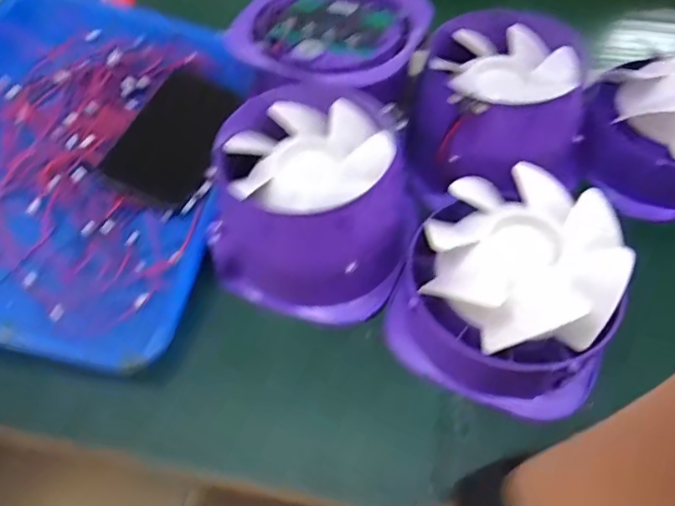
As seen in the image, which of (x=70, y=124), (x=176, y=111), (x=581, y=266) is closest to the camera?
(x=581, y=266)

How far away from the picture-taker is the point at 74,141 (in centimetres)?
42.5

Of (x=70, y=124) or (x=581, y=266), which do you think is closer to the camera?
(x=581, y=266)

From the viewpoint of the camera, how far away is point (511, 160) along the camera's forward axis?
37.5 cm

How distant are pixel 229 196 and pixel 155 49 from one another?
0.24 meters

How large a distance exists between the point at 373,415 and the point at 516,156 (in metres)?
0.21

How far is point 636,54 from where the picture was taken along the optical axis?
21.20 inches

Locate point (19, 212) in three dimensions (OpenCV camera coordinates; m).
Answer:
(-0.229, -0.029, 0.383)

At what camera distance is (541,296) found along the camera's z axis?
0.949 ft

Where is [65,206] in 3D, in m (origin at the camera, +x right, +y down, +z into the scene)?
(-0.201, -0.034, 0.394)

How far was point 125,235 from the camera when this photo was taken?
0.40 metres

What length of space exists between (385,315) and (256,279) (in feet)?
0.30

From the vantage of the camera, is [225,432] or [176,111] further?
[176,111]

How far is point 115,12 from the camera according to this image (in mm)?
497

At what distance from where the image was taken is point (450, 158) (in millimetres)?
386

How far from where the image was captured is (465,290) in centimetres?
30.4

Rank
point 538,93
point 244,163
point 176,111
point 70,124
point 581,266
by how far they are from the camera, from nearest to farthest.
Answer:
point 581,266
point 244,163
point 538,93
point 70,124
point 176,111

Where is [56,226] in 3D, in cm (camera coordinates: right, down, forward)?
(-20.5, -1.9, 38.7)

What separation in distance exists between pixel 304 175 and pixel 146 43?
0.870 feet

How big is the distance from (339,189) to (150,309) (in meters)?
0.16

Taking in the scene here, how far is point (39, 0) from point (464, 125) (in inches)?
14.85

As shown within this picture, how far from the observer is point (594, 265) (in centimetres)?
29.0

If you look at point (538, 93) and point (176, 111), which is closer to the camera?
point (538, 93)
